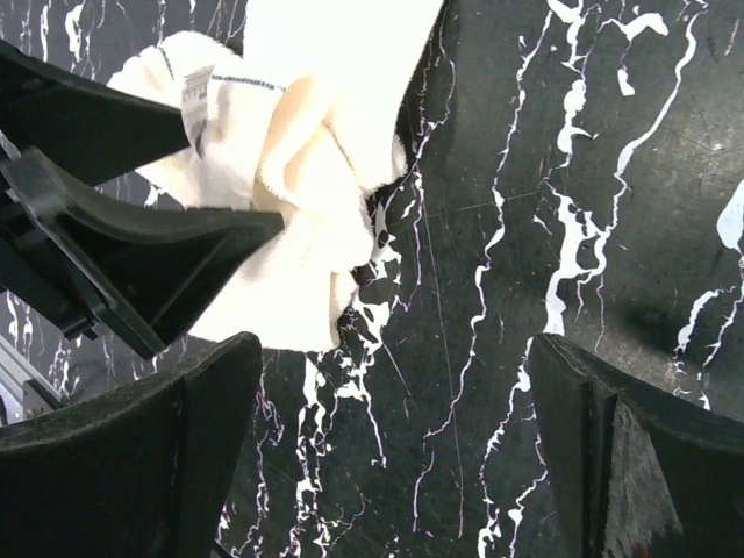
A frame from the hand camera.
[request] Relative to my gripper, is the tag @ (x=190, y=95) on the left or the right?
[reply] left
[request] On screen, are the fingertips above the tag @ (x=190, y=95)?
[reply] no
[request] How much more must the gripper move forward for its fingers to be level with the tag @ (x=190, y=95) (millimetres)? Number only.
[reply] 150
